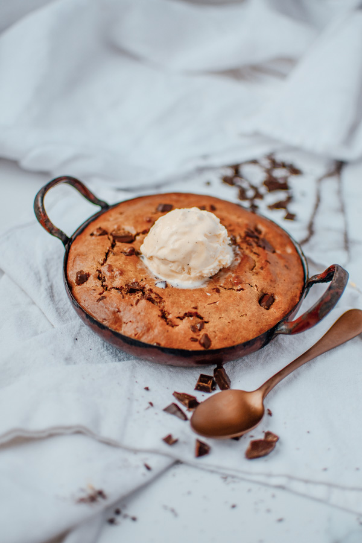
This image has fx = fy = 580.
Along its longest axis, the chocolate crumb on cloth at pixel (261, 446) measures two centimetres.
To fit around the spoon bowl at pixel (228, 414), the fingers should spread three centimetres.
Based on the photo, the length of the spoon bowl at pixel (228, 414) is estimated at four centimetres.
In this image, the depth of the spoon bowl at pixel (228, 414) is roughly thirty-four centimetres.
The longest measurement of the golden brown cookie crust is around fifteen centimetres.
Measured across, the scoop of vanilla ice cream comes to six centimetres.
